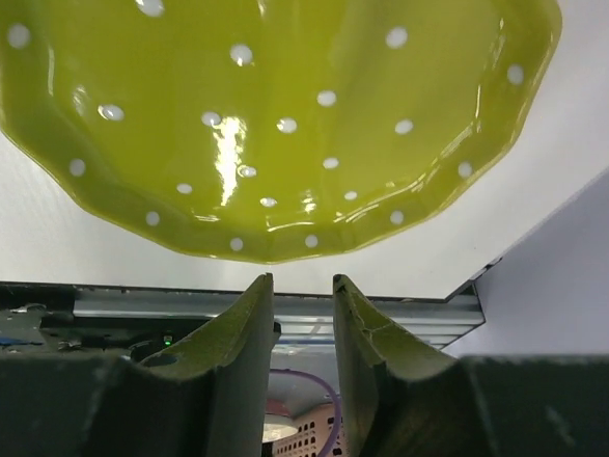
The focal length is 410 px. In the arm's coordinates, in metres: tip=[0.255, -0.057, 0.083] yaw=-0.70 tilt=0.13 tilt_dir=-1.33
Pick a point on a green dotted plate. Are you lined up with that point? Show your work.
Green dotted plate: pixel (260, 123)
Spot straight below the gripper: (288, 157)
Gap right in the image: about -0.011 m
Gap up in the image: about 0.021 m
Image right, in the arm's axes = (cos(yaw), sin(yaw)) = (cos(-0.70), sin(-0.70)) = (0.765, -0.644)
Image up, in the arm's axes = (-sin(yaw), cos(yaw)) = (0.644, 0.765)
Move = gap right * image right + gap up * image up = -0.011 * (0.765, -0.644) + 0.021 * (0.644, 0.765) = (0.005, 0.023) m
Target = tip + move = (0.255, -0.057) + (0.005, 0.023) = (0.260, -0.034) m
Length of the move = sqrt(0.005^2 + 0.023^2) = 0.024 m
Lined up (within 0.02 m)? 0.024 >= 0.02, so no
